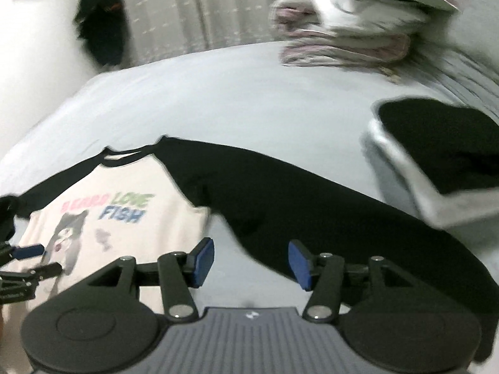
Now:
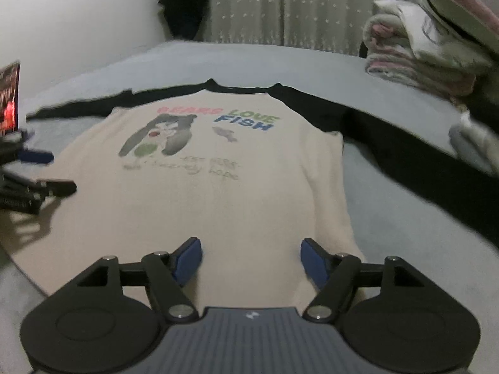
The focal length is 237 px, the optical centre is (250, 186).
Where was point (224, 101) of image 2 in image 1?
[112, 180]
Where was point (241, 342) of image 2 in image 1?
on the gripper
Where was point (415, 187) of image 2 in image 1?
[284, 269]
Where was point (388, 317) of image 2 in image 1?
on the gripper
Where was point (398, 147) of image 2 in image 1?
[272, 210]
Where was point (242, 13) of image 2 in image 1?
[161, 24]
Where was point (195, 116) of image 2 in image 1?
[87, 213]
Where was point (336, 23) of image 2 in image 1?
[257, 8]
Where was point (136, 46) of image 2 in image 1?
[67, 88]
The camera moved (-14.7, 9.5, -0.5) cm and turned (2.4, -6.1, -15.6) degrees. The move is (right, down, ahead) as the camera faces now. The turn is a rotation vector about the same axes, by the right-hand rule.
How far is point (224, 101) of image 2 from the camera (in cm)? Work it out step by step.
Same point in image 1: (112, 180)
Lens distortion: too large to triangulate
Estimated depth: about 39.2 cm
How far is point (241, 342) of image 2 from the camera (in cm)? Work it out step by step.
Same point in image 1: it moves with the camera, so can't triangulate
Estimated depth: about 4.6 cm
